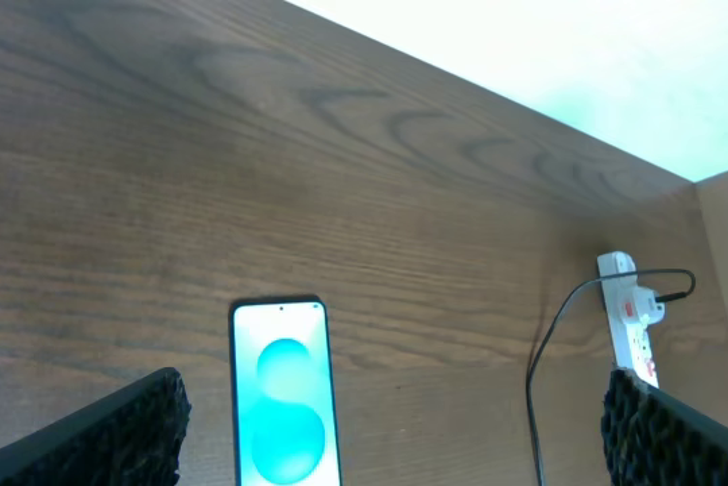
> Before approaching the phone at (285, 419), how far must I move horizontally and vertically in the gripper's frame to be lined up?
You'd move 86mm left and 181mm down.
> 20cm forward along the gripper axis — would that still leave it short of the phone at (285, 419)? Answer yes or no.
no
